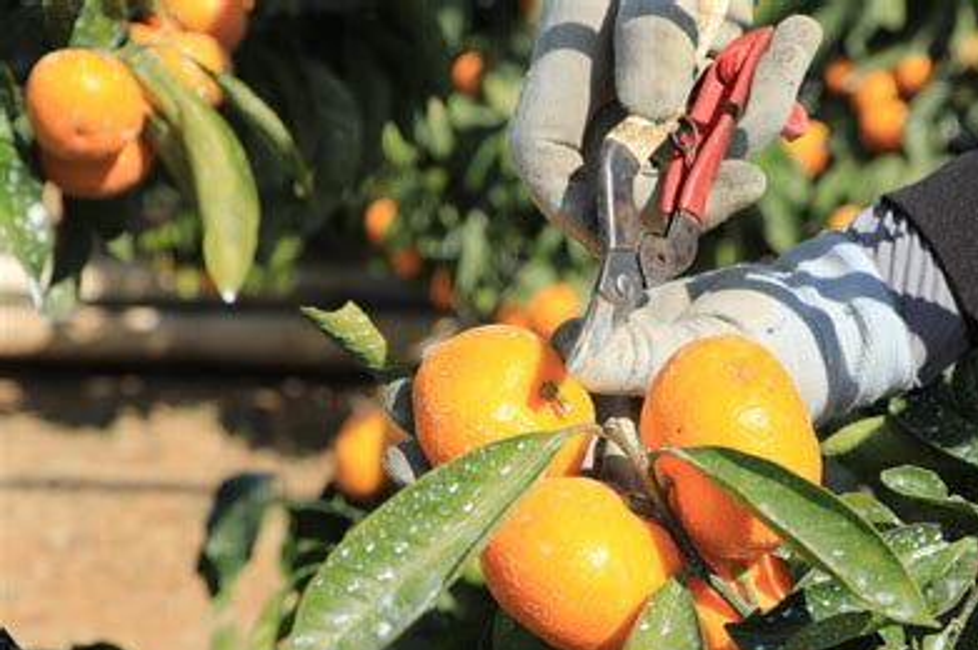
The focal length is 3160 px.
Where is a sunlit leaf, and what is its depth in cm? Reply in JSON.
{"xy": [403, 561], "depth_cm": 110.1}
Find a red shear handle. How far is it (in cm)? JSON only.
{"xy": [716, 123], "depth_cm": 124.4}
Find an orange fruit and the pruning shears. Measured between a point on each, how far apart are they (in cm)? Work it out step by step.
Orange fruit: pixel (726, 418), depth ≈ 113.8 cm
Pruning shears: pixel (676, 191), depth ≈ 123.0 cm
Offset in the image plane ≈ 9.1 cm
Depth offset = 123.0 - 113.8 = 9.2 cm
Total distance = sqrt(offset in the image plane^2 + depth offset^2) = sqrt(9.1^2 + 9.2^2) = 12.9 cm
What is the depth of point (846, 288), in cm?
134.3
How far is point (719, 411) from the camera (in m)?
1.138
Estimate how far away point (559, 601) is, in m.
1.137
